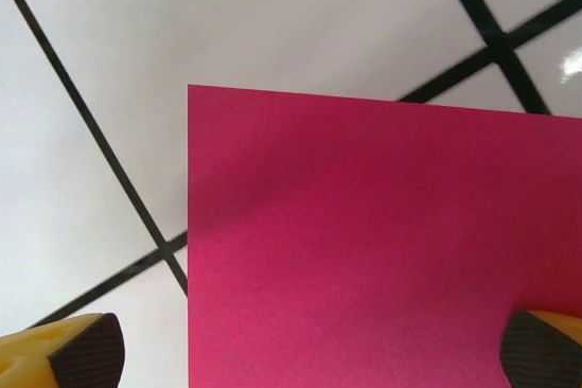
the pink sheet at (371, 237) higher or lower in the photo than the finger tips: higher
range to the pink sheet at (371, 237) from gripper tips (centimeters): 2.5
